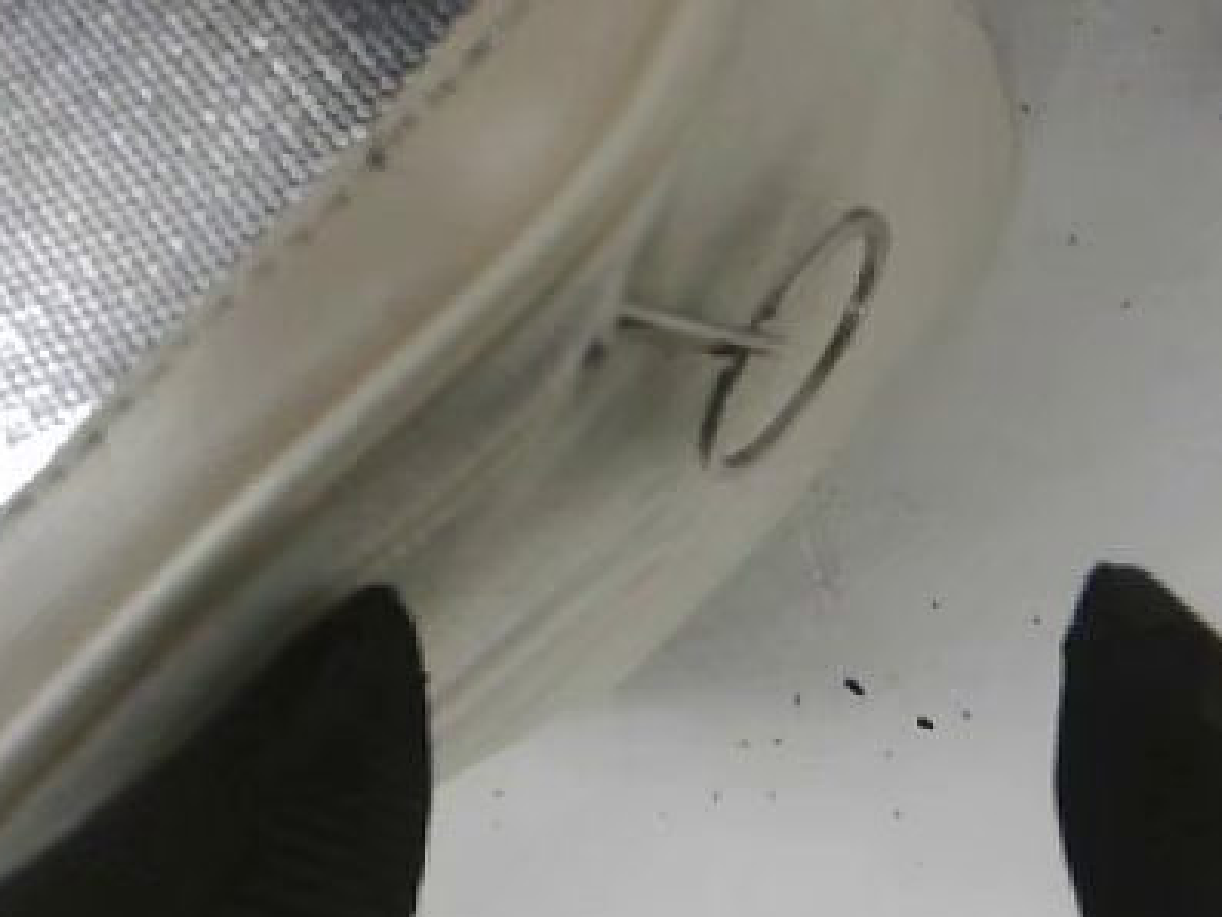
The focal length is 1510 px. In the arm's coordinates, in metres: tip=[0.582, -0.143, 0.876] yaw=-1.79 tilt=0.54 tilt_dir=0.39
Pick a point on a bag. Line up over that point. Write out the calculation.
Bag: pixel (380, 260)
Going straight down, the gripper lands at: (954, 572)
Gap right in the image: about -0.016 m
Gap up in the image: about 0.034 m
Image right, in the arm's axes = (cos(yaw), sin(yaw)) = (cos(-1.79), sin(-1.79)) = (-0.217, -0.976)
Image up, in the arm's axes = (-sin(yaw), cos(yaw)) = (0.976, -0.217)
Move = gap right * image right + gap up * image up = -0.016 * (-0.217, -0.976) + 0.034 * (0.976, -0.217) = (0.037, 0.008) m
New position = tip + move = (0.582, -0.143) + (0.037, 0.008) = (0.619, -0.135) m
Distance to move = sqrt(0.037^2 + 0.008^2) = 0.038 m
Already lined up (within 0.02 m)? 0.038 >= 0.02, so no
